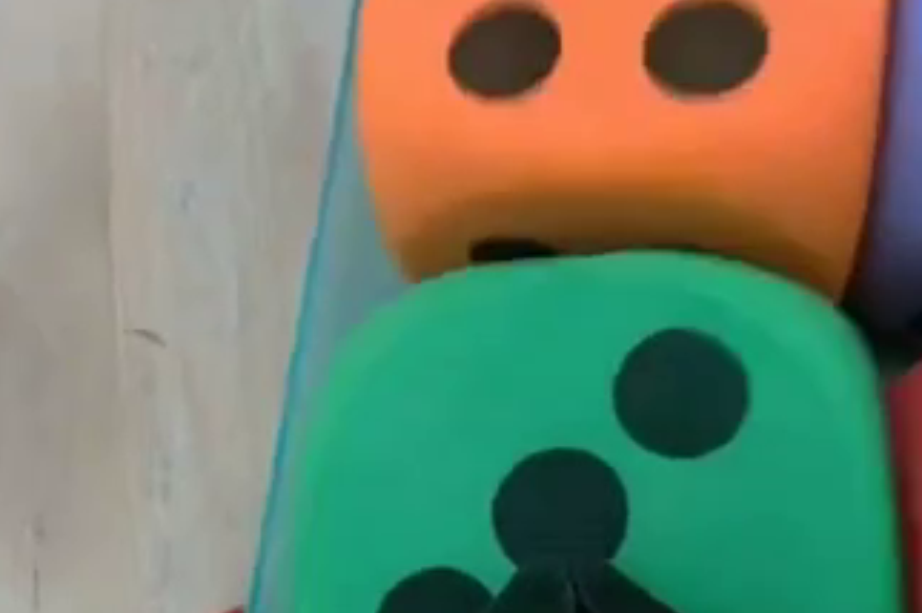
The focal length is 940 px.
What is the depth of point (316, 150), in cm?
23.2
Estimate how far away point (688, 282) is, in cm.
11.8
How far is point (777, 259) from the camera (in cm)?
12.5
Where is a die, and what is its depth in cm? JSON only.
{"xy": [622, 64], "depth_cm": 11.9}
